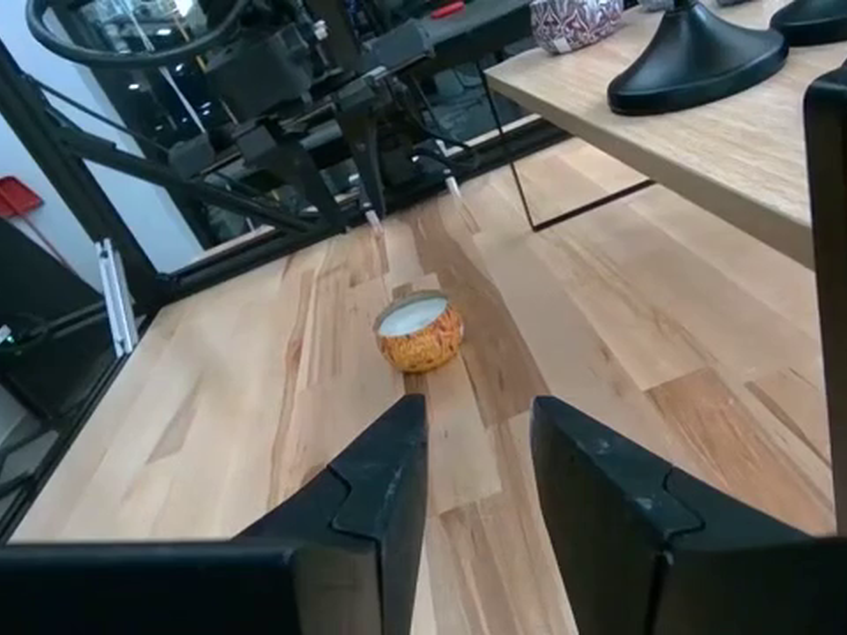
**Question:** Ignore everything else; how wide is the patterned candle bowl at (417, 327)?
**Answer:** 59 millimeters.

